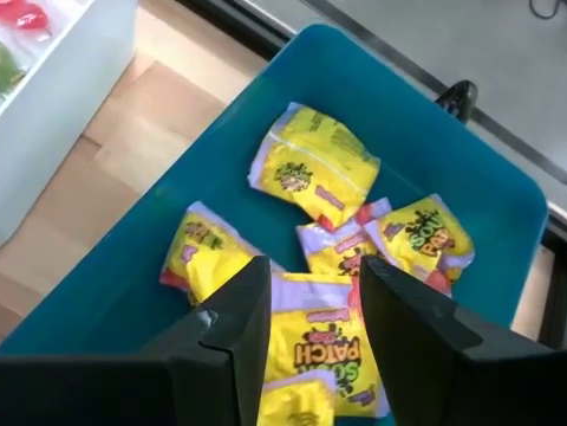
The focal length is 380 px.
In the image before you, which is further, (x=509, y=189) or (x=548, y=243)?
(x=548, y=243)

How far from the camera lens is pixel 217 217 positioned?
239 millimetres

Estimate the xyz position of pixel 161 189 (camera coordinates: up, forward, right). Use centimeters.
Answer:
(1.1, 18.1, -5.7)

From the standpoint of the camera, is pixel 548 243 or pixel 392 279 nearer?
pixel 392 279

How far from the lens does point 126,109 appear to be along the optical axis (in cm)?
25.2

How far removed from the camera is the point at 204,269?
7.61 inches

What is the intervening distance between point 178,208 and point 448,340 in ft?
0.595

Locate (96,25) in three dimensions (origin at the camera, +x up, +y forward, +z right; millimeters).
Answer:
(93, 190, -93)

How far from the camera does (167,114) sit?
258mm

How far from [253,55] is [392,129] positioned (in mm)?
121

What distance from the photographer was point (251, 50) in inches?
11.60

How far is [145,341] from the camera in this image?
0.211 m

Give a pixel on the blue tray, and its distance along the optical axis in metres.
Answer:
(468, 178), 0.256 metres

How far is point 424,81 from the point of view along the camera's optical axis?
159.9 cm

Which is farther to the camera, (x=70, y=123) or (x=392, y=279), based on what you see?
(x=70, y=123)

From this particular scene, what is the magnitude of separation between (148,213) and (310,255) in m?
0.102

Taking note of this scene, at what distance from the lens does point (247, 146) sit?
0.843 feet

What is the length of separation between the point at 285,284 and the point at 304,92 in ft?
0.450
